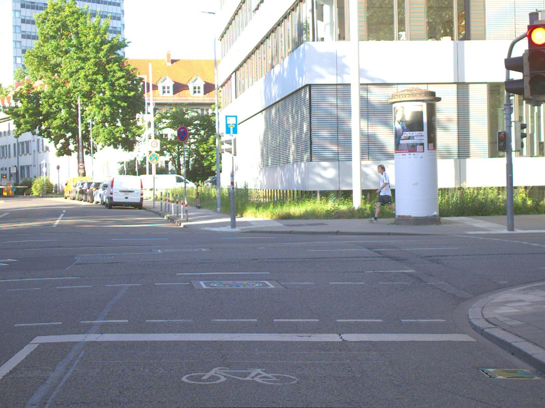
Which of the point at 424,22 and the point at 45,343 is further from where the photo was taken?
the point at 424,22

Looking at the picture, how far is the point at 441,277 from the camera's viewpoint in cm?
1792

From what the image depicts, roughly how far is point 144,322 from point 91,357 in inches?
95.0

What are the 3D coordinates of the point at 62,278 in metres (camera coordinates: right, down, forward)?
(-3.30, 1.17, 18.38)

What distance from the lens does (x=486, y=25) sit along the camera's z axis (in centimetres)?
4781

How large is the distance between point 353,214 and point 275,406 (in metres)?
32.4

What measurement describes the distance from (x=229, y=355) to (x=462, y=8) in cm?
4399

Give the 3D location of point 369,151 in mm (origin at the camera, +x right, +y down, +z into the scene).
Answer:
(3600, -1939, 43194)

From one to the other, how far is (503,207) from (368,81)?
6.97m

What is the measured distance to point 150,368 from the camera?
9579 millimetres

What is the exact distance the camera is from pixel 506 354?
35.4 ft

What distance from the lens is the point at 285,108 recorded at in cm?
5848

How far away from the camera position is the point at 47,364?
984 centimetres

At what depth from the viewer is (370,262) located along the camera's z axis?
20.5m

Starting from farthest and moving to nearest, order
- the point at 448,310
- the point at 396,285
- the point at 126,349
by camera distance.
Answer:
the point at 396,285, the point at 448,310, the point at 126,349

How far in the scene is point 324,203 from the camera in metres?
41.3

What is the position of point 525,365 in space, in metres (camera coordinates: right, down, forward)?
(2.20, 1.40, 10.18)

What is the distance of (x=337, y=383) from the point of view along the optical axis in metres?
9.04

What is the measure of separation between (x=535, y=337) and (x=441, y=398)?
118 inches

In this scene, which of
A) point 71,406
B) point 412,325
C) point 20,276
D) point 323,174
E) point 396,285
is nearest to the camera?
point 71,406

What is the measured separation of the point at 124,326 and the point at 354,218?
2781 centimetres

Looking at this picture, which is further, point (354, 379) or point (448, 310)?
point (448, 310)

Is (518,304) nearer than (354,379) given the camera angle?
No
